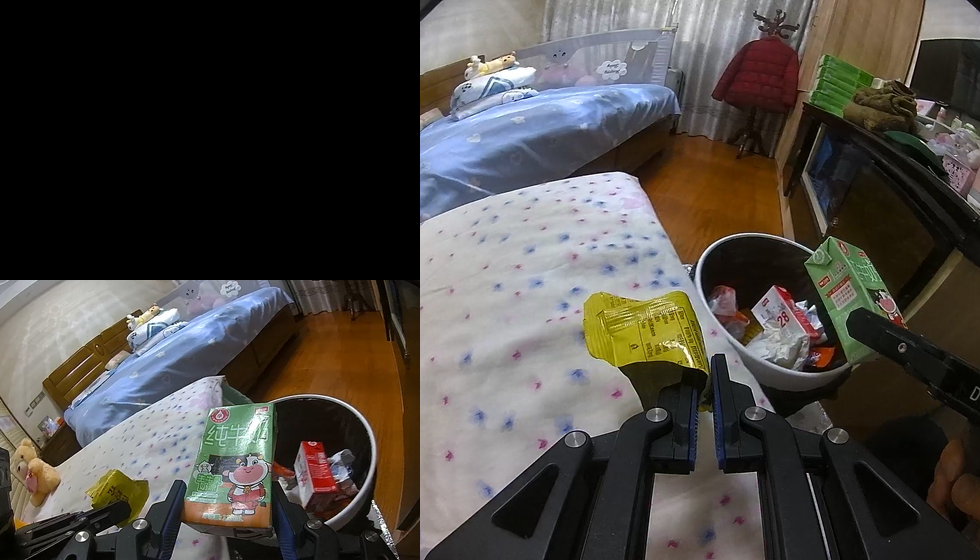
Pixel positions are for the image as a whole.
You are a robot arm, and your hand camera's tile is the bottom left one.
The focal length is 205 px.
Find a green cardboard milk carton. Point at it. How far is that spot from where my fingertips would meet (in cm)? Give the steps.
Where the fingertips would meet: at (226, 488), depth ≈ 12.9 cm
Green cardboard milk carton: at (237, 466), depth ≈ 10.7 cm
Ahead = object depth - fingertip depth = 10.7 - 12.9 = -2.2 cm
Right of the fingertips ≈ 0.6 cm
Down from the fingertips ≈ -1.8 cm
Total distance = √(ahead² + right² + down²) = √((-2.2)² + 0.6² + (-1.8)²) = 2.9 cm
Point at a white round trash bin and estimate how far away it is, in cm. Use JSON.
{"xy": [365, 487], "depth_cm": 13.3}
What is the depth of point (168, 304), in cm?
207.2
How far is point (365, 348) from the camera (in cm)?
99.8
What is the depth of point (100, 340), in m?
2.019
